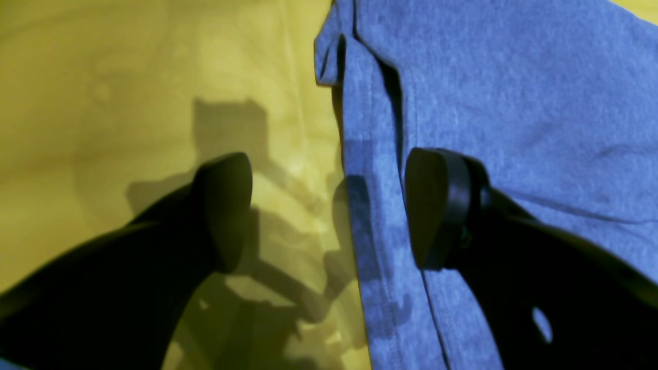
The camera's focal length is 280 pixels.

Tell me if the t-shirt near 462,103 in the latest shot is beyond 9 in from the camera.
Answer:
No.
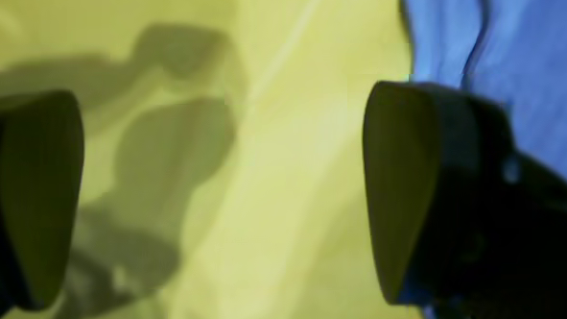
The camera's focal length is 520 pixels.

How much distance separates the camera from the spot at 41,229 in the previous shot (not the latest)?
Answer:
6.1 in.
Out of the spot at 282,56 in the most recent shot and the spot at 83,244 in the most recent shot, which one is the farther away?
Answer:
The spot at 282,56 in the most recent shot.
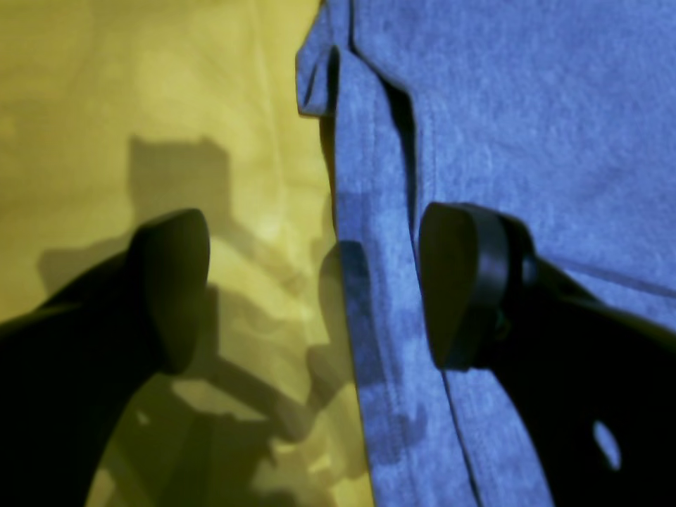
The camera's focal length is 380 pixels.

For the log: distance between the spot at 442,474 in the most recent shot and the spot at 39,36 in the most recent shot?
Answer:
10.4 in.
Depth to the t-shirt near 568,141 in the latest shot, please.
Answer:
7.7 in.
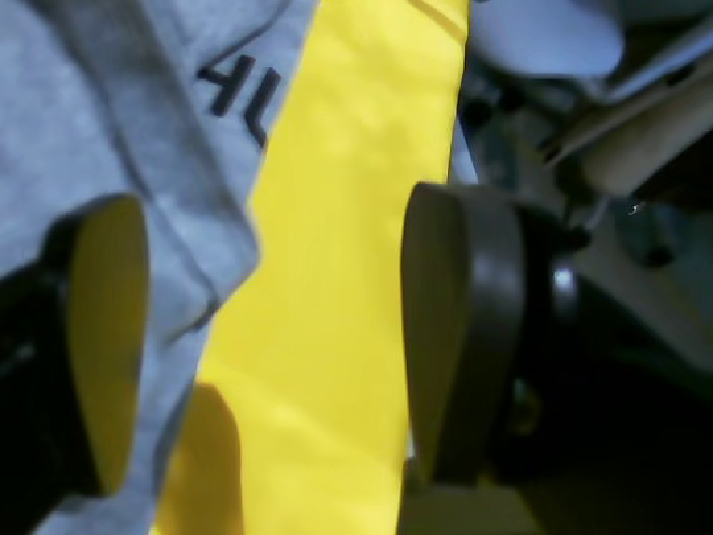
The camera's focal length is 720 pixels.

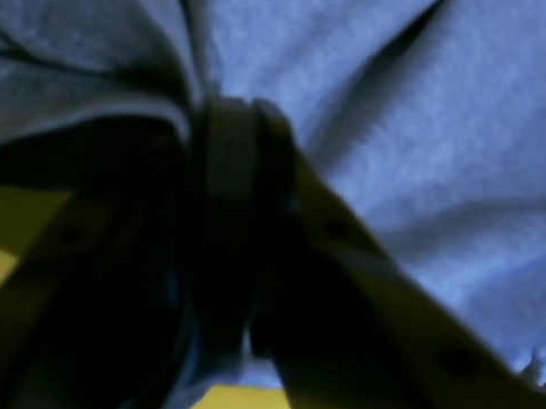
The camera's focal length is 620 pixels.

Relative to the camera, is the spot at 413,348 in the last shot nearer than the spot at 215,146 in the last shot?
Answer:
Yes.
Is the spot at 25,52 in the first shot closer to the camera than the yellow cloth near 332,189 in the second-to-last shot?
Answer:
Yes.
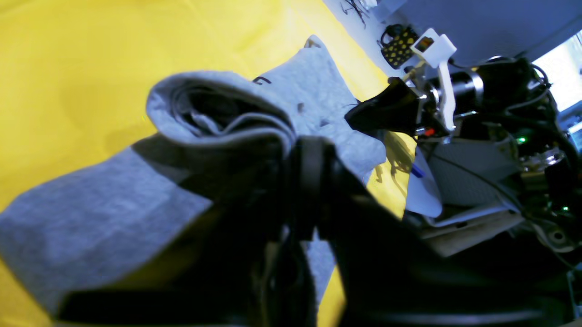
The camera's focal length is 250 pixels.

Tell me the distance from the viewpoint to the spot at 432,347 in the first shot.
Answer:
6.4 in.
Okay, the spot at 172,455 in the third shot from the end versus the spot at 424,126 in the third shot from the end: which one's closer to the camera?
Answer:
The spot at 172,455 in the third shot from the end.
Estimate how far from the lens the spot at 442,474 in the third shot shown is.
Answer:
6.5 in.
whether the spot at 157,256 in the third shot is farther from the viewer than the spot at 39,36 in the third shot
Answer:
No.
